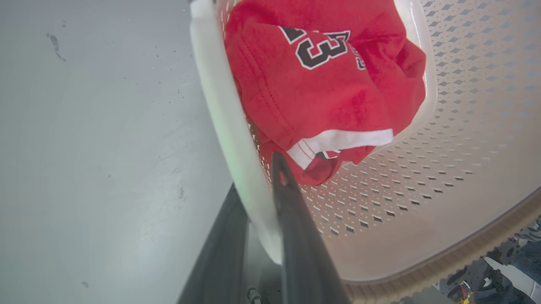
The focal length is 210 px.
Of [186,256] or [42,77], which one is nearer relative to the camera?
[42,77]

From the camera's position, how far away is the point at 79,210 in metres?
0.344

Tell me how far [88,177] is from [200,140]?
0.638 ft

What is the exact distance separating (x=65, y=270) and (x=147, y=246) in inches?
5.95

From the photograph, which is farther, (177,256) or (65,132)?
(177,256)

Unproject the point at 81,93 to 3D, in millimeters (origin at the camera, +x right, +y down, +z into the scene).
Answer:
(-287, -79, 304)

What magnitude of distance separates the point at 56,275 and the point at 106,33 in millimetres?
432

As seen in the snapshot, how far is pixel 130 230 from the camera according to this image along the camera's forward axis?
14.43 inches

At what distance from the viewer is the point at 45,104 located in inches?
11.67

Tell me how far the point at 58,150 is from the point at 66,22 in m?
0.195

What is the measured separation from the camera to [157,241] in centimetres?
38.1

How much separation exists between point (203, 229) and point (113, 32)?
35.8 centimetres

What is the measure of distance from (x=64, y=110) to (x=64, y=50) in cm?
9.0

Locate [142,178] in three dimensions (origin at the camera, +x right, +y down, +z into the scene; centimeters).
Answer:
(-21.8, 5.8, 35.1)

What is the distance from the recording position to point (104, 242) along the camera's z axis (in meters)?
0.357

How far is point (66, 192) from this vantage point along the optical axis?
0.334m

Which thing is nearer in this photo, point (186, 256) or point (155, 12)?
point (155, 12)

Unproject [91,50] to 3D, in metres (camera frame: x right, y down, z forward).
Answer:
(-0.263, -0.139, 0.294)

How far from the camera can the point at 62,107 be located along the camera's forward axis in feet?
0.993

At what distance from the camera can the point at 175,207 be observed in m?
0.374

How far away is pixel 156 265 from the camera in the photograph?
383mm
